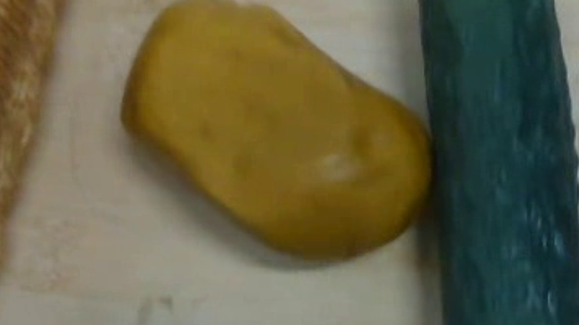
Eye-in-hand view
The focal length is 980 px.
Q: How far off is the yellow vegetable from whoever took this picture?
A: 245 mm
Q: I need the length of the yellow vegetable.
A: 86 mm
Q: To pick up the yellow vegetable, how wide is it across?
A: 47 mm
